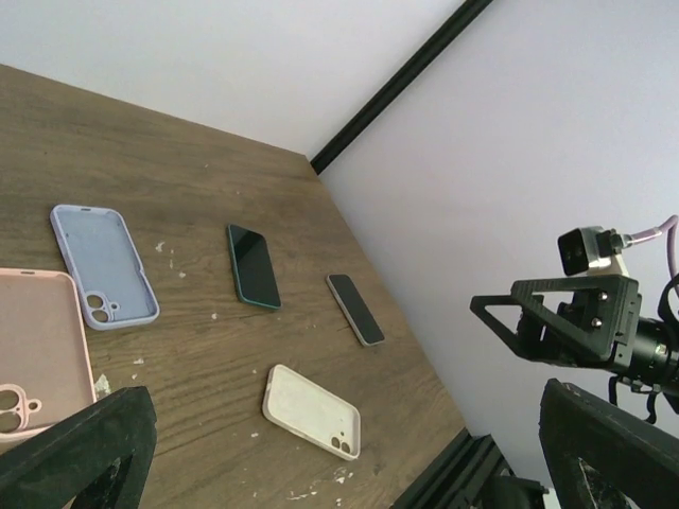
As far as I can tell, the silver-edged phone at x=355, y=308 is 0.753 m from the camera.
As far as I can tell, pixel x=594, y=176 is 0.733 m from the camera.
As far as I can tell, the teal-edged phone at x=256, y=266 is 0.628 m from the camera.
As far as I can tell, pixel x=34, y=168 is 0.463 m from the camera.
As far as I can tell, the cream case at x=313, y=409 is 0.542 m from the camera.
As far as I can tell, the lavender case at x=102, y=264 is 0.447 m from the camera.
